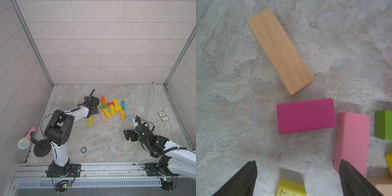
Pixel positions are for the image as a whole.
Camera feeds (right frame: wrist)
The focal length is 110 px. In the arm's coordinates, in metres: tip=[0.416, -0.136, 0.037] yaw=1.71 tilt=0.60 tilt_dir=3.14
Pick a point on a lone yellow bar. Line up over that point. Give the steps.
Lone yellow bar: pixel (290, 186)
Where the gripper would land: (297, 156)
Offset right in the image ≈ -0.007 m
Offset up in the image ≈ -0.023 m
Image right, in the arm's axes = (cos(yaw), sin(yaw)) = (cos(1.71), sin(1.71)) = (-0.139, 0.990)
Image up, in the arm's axes = (-sin(yaw), cos(yaw)) = (-0.990, -0.139)
Move = offset right × image right + offset up × image up = -0.007 × (-0.139, 0.990) + (-0.023) × (-0.990, -0.139) = (0.024, -0.004) m
New position = tip + move = (0.416, -0.136) + (0.024, -0.004) = (0.440, -0.140) m
Distance to move = √(0.024² + (-0.004)²) = 0.024 m
Lined up before the move (within 0.02 m)? 0.024 ≥ 0.02, so no
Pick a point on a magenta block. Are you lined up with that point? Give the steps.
Magenta block: pixel (306, 116)
Where the gripper would land: (297, 156)
Offset right in the image ≈ 0.008 m
Offset up in the image ≈ 0.039 m
Image right, in the arm's axes = (cos(yaw), sin(yaw)) = (cos(1.71), sin(1.71)) = (-0.139, 0.990)
Image up, in the arm's axes = (-sin(yaw), cos(yaw)) = (-0.990, -0.139)
Move = offset right × image right + offset up × image up = 0.008 × (-0.139, 0.990) + 0.039 × (-0.990, -0.139) = (-0.040, 0.002) m
New position = tip + move = (0.416, -0.136) + (-0.040, 0.002) = (0.376, -0.134) m
Distance to move = √((-0.040)² + 0.002²) = 0.040 m
Lined up (within 0.02 m)? 0.040 ≥ 0.02, so no
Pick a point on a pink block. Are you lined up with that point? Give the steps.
Pink block: pixel (352, 140)
Where the gripper would land: (297, 156)
Offset right in the image ≈ 0.053 m
Offset up in the image ≈ 0.017 m
Image right, in the arm's axes = (cos(yaw), sin(yaw)) = (cos(1.71), sin(1.71)) = (-0.139, 0.990)
Image up, in the arm's axes = (-sin(yaw), cos(yaw)) = (-0.990, -0.139)
Move = offset right × image right + offset up × image up = 0.053 × (-0.139, 0.990) + 0.017 × (-0.990, -0.139) = (-0.024, 0.050) m
New position = tip + move = (0.416, -0.136) + (-0.024, 0.050) = (0.392, -0.086) m
Distance to move = √((-0.024)² + 0.050²) = 0.055 m
Lined up (within 0.02 m)? 0.055 ≥ 0.02, so no
